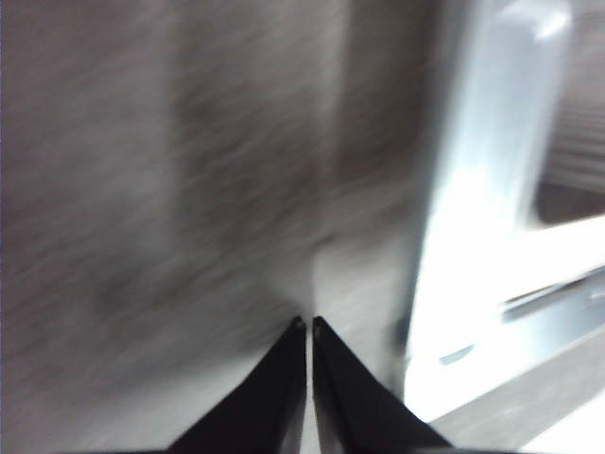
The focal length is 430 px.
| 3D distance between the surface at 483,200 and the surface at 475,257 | 1.5 cm |
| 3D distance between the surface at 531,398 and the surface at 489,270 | 17.2 cm |
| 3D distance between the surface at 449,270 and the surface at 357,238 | 2.9 cm |
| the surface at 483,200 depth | 10.6 cm |
